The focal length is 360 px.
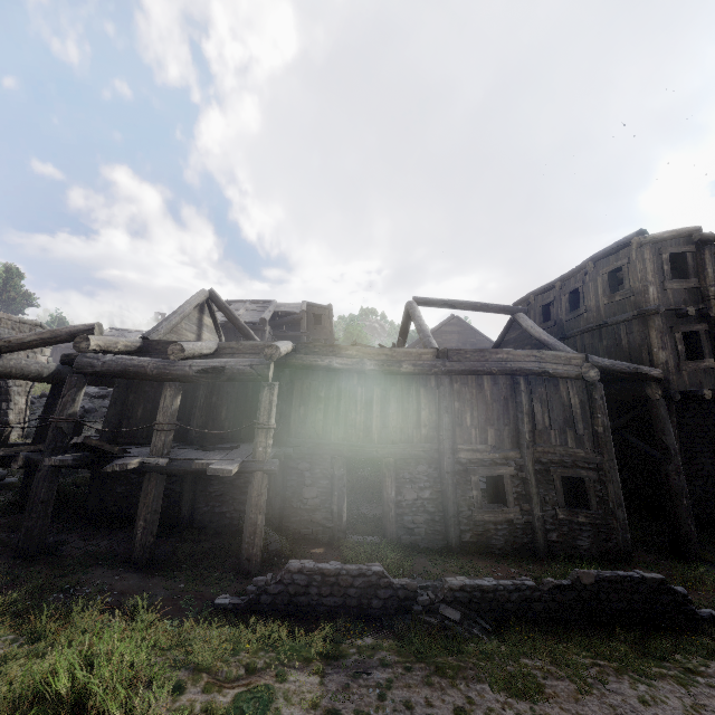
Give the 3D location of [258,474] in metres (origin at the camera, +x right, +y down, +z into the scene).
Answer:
(-2.22, 2.62, 8.02)

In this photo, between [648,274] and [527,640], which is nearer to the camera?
[527,640]

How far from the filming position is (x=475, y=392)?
10.9m

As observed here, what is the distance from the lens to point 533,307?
1920 cm

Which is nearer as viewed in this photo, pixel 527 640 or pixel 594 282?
pixel 527 640

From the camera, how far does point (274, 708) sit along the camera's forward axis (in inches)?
167

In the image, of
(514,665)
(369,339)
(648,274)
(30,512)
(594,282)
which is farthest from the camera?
(369,339)

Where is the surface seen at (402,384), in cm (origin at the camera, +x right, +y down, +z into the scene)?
(138, 83, 1087)

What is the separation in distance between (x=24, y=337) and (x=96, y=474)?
3968 millimetres

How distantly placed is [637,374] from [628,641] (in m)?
7.74

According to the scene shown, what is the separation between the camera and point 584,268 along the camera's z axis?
50.3 feet

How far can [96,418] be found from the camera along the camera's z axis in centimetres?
2203

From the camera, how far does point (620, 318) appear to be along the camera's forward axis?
13211 millimetres

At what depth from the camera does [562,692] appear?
4855 mm

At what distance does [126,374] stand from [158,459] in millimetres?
2168

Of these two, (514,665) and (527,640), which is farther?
(527,640)

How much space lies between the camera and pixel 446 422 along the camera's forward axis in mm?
10523

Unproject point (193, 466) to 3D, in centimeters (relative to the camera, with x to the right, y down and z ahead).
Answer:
(-355, 236, 776)

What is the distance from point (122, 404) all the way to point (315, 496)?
243 inches

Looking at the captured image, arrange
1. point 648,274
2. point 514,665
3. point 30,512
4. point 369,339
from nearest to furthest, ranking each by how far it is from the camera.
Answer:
point 514,665 → point 30,512 → point 648,274 → point 369,339

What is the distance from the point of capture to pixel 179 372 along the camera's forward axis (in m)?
8.32

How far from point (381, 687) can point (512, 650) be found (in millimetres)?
2407

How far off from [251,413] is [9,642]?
6.26m
